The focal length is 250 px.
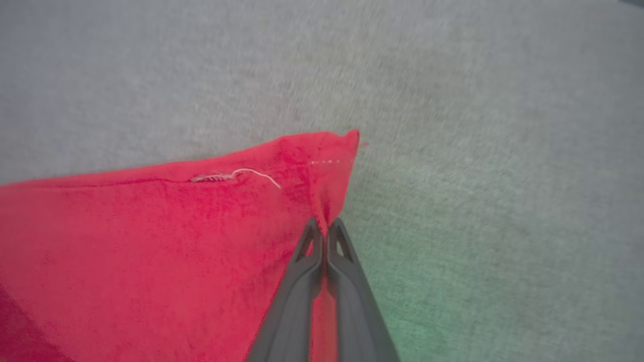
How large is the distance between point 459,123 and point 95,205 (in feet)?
0.652

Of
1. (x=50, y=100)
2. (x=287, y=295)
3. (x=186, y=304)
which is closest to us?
(x=287, y=295)

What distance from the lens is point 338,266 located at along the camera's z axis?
0.076 metres

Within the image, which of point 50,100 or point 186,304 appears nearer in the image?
point 186,304

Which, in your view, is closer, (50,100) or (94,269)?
(94,269)

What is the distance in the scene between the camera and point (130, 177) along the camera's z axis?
0.413ft

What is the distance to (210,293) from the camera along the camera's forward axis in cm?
11.4

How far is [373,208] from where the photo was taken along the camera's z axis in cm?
12.7

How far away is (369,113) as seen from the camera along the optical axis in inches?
5.45

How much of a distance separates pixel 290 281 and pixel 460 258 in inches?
3.71

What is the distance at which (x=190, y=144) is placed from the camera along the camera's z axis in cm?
13.8

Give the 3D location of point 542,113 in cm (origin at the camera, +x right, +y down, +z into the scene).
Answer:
(12.6, -3.8, 13.6)

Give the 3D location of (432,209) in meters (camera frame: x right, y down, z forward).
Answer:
(0.058, 0.015, 0.127)

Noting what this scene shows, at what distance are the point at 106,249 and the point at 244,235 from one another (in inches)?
2.81

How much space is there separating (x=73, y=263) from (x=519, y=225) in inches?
8.95

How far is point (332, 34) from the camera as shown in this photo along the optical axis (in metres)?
0.151

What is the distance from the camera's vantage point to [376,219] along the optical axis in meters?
0.126

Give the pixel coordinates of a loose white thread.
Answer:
(216, 176)
